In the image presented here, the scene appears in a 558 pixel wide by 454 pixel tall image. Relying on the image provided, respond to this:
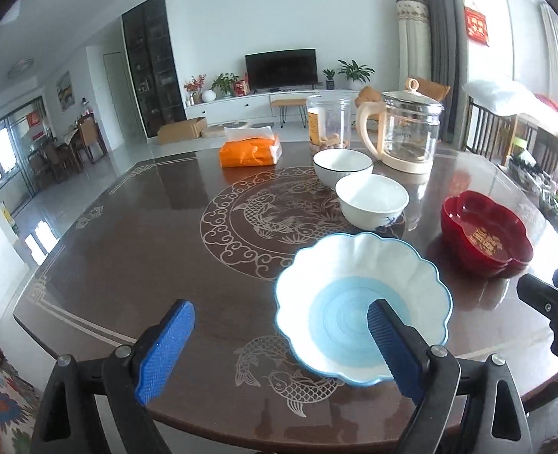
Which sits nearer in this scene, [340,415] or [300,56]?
[340,415]

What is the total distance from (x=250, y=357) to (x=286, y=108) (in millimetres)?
2810

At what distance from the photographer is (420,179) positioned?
18.14 inches

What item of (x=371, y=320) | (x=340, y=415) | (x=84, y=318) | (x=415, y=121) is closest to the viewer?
(x=371, y=320)

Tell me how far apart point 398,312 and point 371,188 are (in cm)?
21.3

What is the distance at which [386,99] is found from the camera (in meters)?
0.431

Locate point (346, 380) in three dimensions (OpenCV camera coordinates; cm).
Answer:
(5.0, 11.3, 14.4)

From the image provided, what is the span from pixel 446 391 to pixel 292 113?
114.29 inches

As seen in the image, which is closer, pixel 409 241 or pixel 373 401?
pixel 373 401

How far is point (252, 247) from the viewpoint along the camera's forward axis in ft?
1.126

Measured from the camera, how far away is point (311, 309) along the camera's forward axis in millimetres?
241

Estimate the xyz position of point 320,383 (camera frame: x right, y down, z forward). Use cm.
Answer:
(3.9, 14.7, 18.6)

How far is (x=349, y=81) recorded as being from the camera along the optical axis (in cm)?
232.5

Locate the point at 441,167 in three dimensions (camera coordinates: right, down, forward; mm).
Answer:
(428, -163, 505)

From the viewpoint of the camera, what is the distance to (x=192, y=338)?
0.235 meters

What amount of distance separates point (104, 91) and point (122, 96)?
41.5cm

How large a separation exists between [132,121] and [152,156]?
174.9 cm

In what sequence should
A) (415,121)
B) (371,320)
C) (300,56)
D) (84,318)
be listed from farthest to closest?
(300,56), (415,121), (84,318), (371,320)

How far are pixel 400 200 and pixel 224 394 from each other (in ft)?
1.120

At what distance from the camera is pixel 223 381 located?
19.4cm

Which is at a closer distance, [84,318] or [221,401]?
[221,401]

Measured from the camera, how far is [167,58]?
89.73 inches

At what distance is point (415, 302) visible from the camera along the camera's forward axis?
0.220 metres
